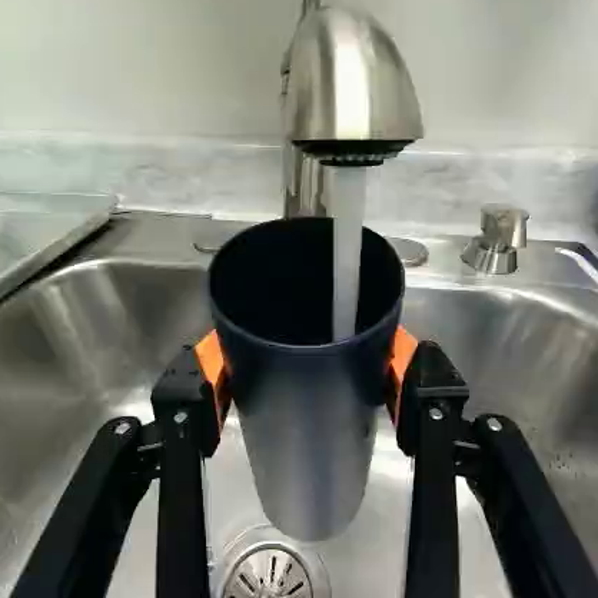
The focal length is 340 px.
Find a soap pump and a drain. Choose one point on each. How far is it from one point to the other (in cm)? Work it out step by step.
Soap pump: at (498, 238), depth ≈ 33.3 cm
Drain: at (272, 572), depth ≈ 32.3 cm
Gap across the image ≈ 38.8 cm
Depth gap = 33.3 - 32.3 = 1.0 cm
Distance = sqrt(gap across the image^2 + depth gap^2) = sqrt(38.8^2 + 1.0^2) = 38.8 cm
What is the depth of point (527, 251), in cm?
37.4
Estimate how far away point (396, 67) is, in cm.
11.7
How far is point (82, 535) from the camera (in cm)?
8.7
